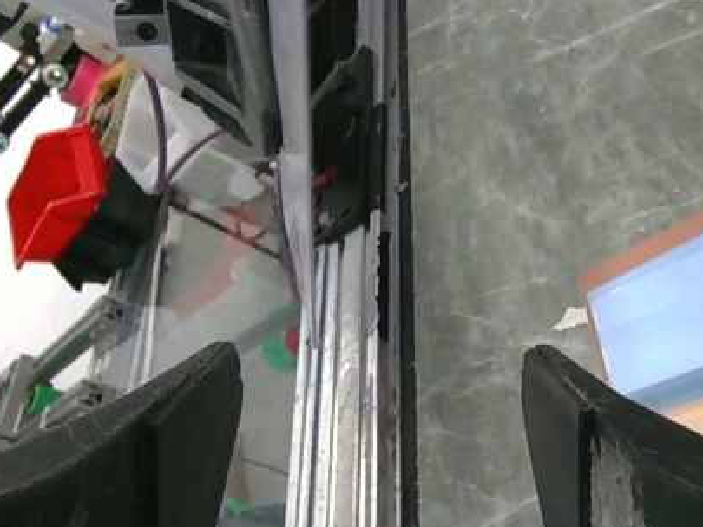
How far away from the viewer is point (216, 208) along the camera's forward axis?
824 mm

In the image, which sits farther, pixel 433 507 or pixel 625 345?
pixel 433 507

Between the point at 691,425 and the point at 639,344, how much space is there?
4.4 centimetres

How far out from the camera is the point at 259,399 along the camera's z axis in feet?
1.89

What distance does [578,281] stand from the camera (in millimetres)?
346

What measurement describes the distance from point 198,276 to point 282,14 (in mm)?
651

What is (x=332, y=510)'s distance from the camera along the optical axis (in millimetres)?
429

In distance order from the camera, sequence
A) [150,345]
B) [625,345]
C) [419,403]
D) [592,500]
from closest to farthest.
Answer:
[592,500] < [625,345] < [419,403] < [150,345]

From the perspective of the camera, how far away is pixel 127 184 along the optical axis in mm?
926

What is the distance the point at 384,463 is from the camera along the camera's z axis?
16.38 inches

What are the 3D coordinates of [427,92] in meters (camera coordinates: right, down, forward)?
(0.061, -0.134, 0.535)

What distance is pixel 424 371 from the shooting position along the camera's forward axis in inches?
16.26

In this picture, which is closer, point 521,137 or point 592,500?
point 592,500

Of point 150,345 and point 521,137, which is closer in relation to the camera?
point 521,137

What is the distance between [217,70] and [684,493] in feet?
0.62

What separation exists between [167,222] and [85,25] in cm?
48.4

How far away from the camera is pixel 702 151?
0.32 meters

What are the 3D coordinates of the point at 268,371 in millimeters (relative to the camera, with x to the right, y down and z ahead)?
(-69, 91, 582)

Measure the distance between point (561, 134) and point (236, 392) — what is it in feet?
1.02

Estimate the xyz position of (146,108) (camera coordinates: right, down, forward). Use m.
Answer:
(-0.273, -0.208, 0.941)

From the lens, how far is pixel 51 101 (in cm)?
159.8

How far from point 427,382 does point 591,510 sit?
31.9cm

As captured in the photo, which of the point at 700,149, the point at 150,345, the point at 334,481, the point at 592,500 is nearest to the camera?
the point at 592,500
